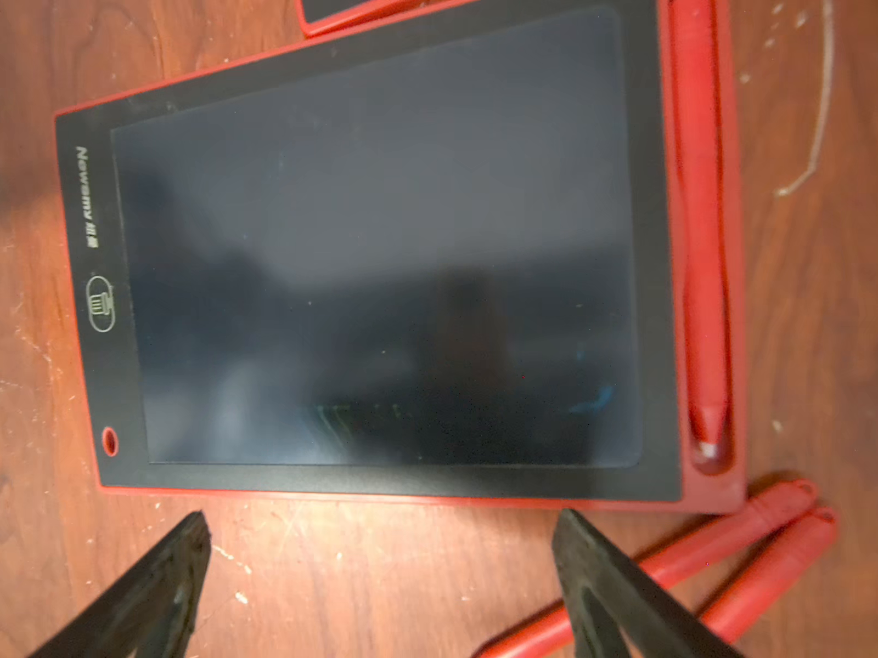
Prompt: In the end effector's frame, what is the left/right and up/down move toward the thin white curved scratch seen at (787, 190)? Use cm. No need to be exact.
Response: Right 10 cm; up 7 cm.

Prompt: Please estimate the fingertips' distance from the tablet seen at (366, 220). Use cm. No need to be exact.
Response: 9 cm.

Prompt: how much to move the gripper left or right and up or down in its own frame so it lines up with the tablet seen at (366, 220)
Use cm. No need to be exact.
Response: Left 1 cm; up 6 cm.

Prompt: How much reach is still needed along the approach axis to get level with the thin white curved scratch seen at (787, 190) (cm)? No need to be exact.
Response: 4 cm.

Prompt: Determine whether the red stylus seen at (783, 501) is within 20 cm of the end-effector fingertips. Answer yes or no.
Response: Yes.

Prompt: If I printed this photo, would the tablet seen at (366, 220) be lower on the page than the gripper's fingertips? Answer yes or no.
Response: No.

